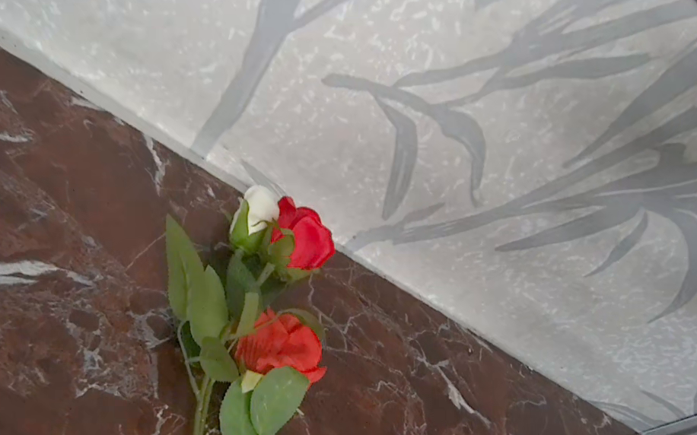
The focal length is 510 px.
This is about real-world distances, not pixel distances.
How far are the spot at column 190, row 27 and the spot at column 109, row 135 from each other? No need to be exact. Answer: 11 cm
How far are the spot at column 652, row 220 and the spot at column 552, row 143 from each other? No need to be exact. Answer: 16 cm
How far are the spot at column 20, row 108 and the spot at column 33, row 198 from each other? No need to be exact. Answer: 8 cm
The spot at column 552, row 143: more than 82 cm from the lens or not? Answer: no
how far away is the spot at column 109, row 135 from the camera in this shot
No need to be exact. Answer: 43 cm
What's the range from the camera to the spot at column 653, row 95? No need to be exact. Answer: 50 cm
